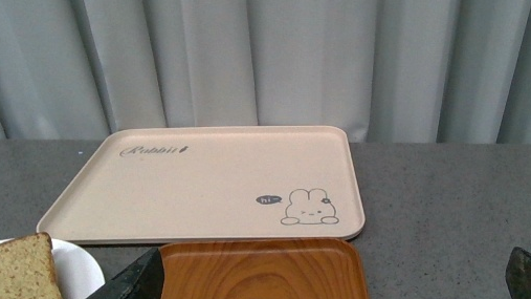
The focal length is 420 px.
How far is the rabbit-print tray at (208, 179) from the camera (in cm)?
54.6
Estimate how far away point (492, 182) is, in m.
0.558
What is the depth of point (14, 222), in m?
0.497
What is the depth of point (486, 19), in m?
0.573
